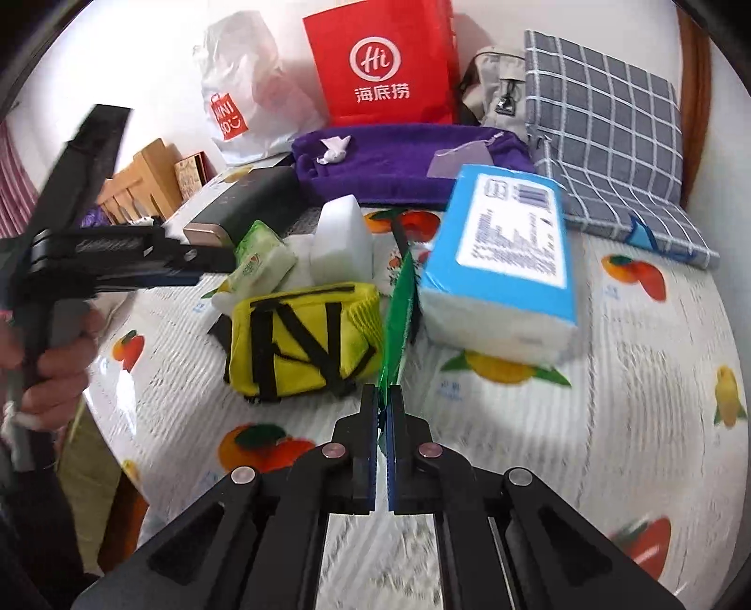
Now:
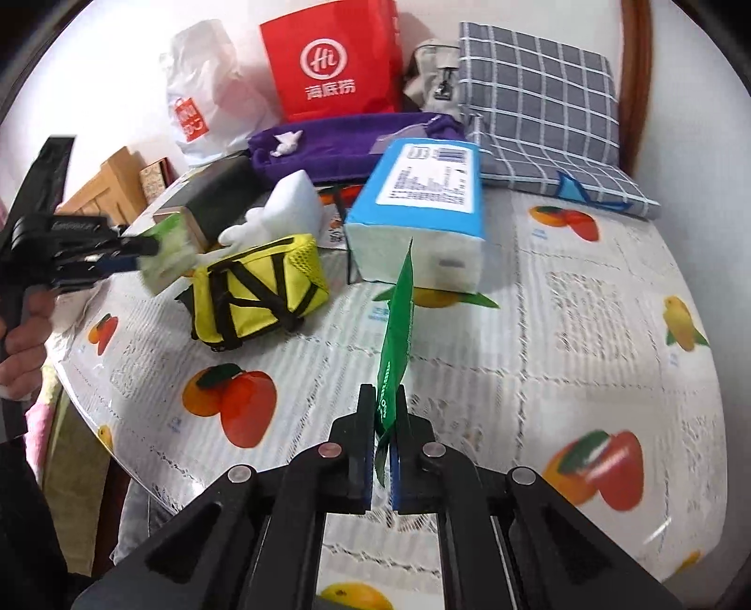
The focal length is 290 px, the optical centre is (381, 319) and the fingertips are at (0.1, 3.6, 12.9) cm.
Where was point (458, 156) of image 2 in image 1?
[540, 199]
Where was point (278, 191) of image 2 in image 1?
[328, 218]
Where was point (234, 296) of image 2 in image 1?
[281, 348]
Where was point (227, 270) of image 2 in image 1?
[273, 311]
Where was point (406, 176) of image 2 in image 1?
[488, 223]
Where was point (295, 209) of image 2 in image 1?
[349, 246]
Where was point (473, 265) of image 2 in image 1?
[555, 344]
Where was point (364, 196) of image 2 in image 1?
[440, 247]
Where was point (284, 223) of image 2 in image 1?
[337, 261]
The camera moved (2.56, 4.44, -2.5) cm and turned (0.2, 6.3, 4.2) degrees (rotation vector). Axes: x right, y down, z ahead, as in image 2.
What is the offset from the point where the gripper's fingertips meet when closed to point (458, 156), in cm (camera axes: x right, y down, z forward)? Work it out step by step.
Same point in image 1: (540, 199)
Lens distortion: too large to triangulate
Estimated depth ≈ 21.8 cm
Right of the camera ≈ 6.7 cm
Down from the camera ≈ -14.2 cm
Offset = (right, down, depth) - fingertips = (6.7, -14.2, 21.8) - (0.1, 3.6, 12.9) = (6.6, -17.8, 8.9) cm
Between the fingers? no
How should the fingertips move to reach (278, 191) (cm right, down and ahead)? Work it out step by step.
Same point in image 1: (328, 218)
Lens distortion: too large to triangulate
Estimated depth ≈ 22.9 cm
Right of the camera ≈ -9.2 cm
Down from the camera ≈ -11.4 cm
Offset = (right, down, depth) - fingertips = (-9.2, -11.4, 22.9) - (0.1, 3.6, 12.9) = (-9.3, -15.0, 10.0) cm
Between the fingers? no
